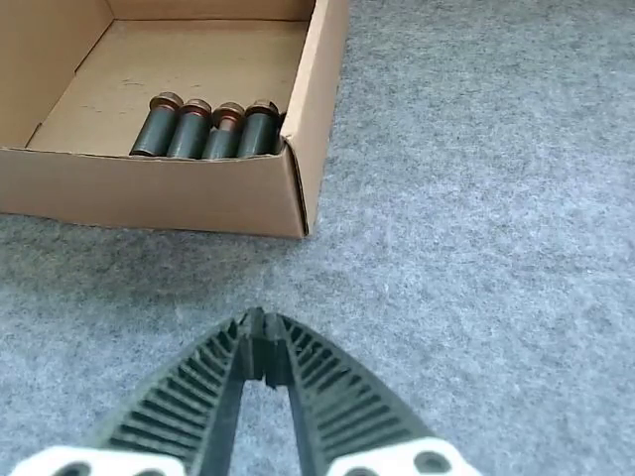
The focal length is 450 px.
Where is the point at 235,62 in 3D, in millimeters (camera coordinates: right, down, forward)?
(-48, -111, 293)

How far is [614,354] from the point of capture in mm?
169

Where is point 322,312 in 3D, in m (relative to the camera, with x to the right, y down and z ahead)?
(0.006, 0.034, 0.190)

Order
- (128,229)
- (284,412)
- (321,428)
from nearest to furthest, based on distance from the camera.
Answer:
(321,428)
(284,412)
(128,229)

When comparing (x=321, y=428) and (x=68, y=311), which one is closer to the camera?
(x=321, y=428)

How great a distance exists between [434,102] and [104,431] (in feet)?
0.742

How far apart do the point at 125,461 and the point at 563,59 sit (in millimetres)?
291

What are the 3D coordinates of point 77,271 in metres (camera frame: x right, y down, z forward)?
(-0.113, 0.019, 0.221)

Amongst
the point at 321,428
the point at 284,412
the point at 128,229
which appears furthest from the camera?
the point at 128,229

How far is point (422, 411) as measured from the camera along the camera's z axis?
167mm

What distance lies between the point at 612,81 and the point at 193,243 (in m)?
0.239

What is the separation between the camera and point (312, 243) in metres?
0.209

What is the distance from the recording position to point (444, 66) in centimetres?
26.6

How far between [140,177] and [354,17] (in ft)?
0.686

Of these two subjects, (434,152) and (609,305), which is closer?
(609,305)

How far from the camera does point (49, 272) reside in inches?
8.77

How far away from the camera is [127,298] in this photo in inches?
8.16

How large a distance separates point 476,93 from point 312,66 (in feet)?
0.386

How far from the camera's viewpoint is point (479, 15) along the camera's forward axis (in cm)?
29.3

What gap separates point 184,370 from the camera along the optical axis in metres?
0.103

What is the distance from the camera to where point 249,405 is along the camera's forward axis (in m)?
0.176

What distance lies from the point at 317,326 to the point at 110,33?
277mm

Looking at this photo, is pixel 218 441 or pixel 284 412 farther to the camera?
pixel 284 412
